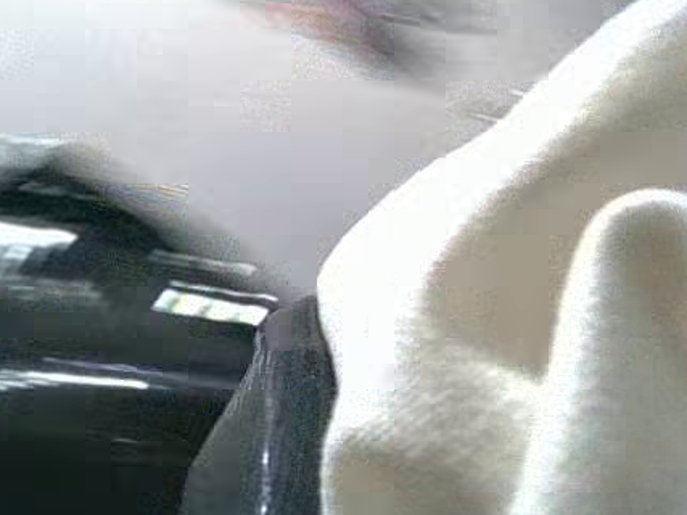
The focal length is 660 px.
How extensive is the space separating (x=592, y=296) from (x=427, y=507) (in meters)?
0.024

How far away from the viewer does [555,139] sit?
65mm

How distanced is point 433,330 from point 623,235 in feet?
0.063

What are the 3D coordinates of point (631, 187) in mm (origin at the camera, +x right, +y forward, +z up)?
(28, 66, 7)

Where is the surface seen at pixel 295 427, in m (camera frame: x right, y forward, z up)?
(-0.005, 0.064, -0.017)

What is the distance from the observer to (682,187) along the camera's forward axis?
0.066 metres

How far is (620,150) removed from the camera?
65mm

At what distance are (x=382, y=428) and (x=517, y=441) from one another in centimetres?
1.3

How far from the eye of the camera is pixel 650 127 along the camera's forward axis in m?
0.066

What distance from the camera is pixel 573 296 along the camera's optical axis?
6.2 cm

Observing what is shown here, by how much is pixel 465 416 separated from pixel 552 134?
2.8 cm

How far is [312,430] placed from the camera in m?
0.064

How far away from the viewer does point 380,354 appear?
0.064 m

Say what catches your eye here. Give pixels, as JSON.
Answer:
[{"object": "white garment", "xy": [581, 359]}]

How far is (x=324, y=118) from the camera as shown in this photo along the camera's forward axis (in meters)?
0.827
